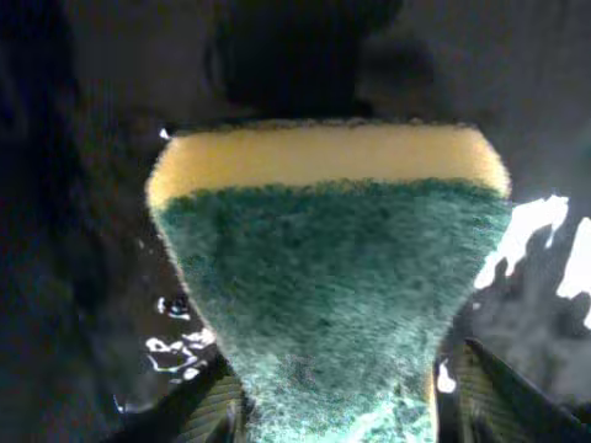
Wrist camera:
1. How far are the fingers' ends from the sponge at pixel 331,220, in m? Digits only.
0.054
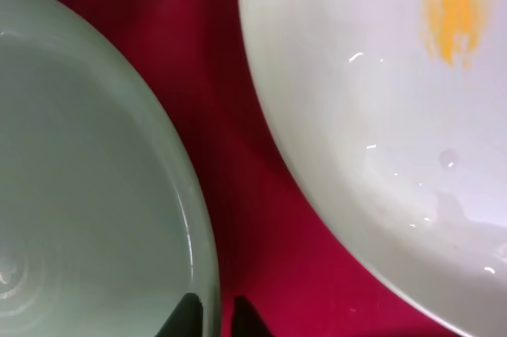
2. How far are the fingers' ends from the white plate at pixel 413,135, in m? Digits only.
0.072
